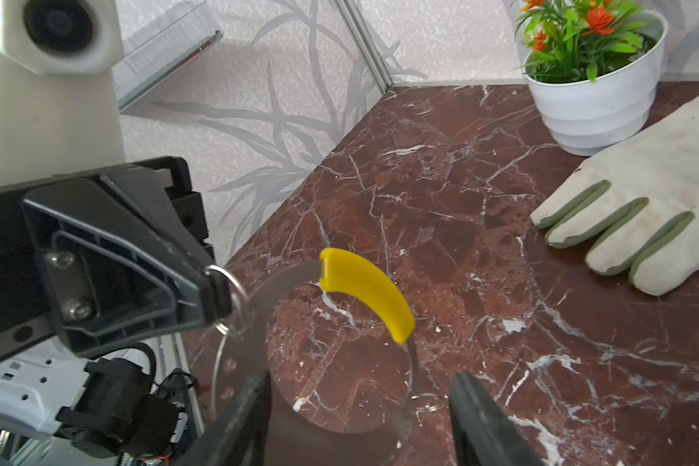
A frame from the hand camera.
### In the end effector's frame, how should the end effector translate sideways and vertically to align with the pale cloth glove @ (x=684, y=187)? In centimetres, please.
32.0cm to the right / 4.6cm down

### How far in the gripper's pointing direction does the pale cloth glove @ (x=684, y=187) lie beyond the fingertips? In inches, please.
approximately 8.7in

